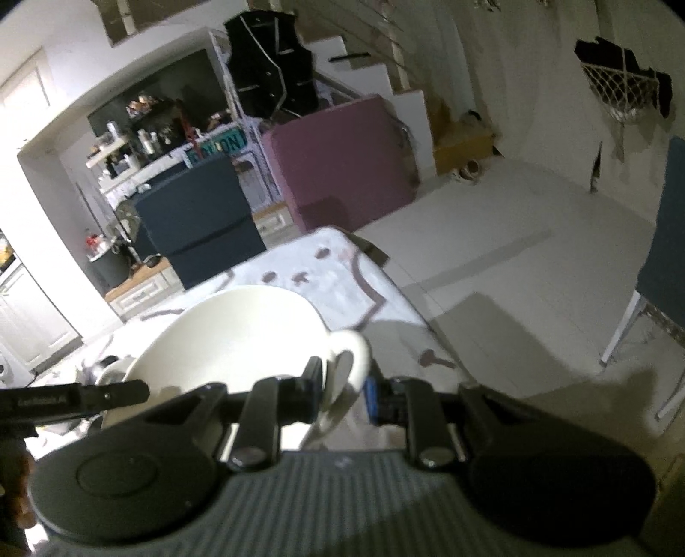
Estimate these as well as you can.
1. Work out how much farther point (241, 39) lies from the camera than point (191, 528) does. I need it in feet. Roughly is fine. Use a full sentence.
Seen from the camera, point (241, 39) lies further off than point (191, 528) by about 4 ft.
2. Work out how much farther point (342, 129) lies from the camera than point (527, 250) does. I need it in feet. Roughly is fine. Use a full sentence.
Seen from the camera, point (342, 129) lies further off than point (527, 250) by about 1 ft.
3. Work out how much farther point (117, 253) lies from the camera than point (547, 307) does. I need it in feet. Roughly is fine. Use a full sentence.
Seen from the camera, point (117, 253) lies further off than point (547, 307) by about 2 ft.
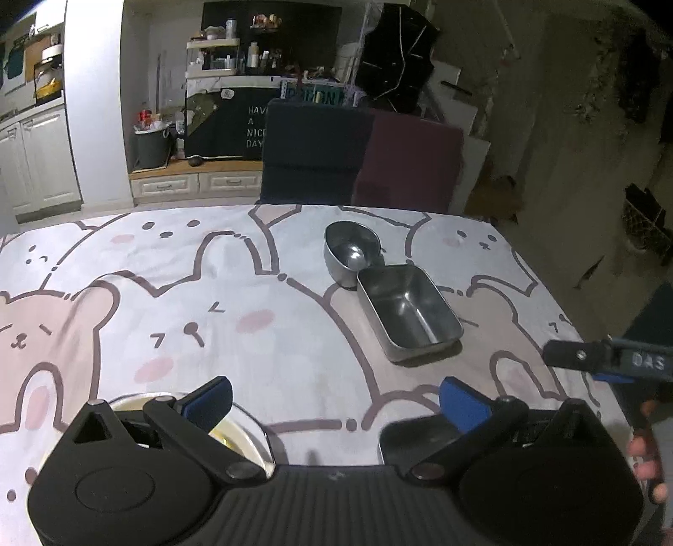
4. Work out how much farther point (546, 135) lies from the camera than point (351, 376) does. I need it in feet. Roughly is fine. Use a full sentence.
Seen from the camera, point (546, 135) lies further off than point (351, 376) by about 6 ft.
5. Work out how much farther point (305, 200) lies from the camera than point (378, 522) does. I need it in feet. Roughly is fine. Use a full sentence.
Seen from the camera, point (305, 200) lies further off than point (378, 522) by about 4 ft.
